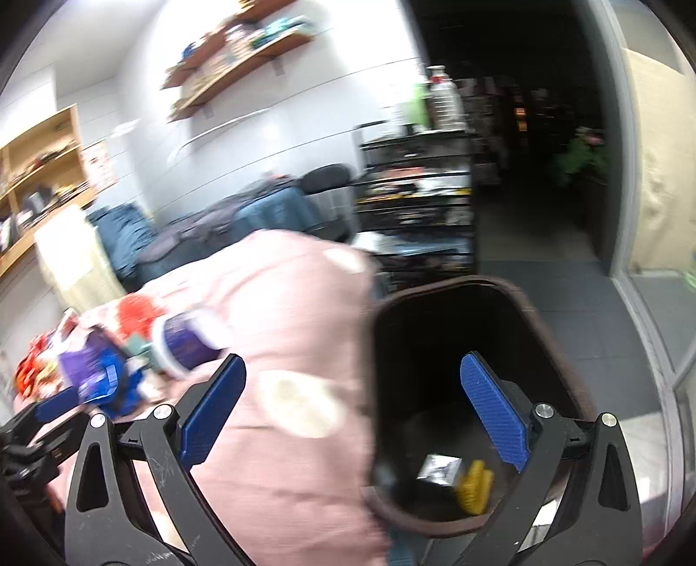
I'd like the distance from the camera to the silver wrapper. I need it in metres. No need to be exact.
Estimated at 0.30 m.
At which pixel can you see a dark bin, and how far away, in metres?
(500, 285), 0.32 m
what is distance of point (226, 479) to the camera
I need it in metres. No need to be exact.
0.13 m or so.
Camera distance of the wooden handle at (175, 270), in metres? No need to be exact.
I don't see a wooden handle.
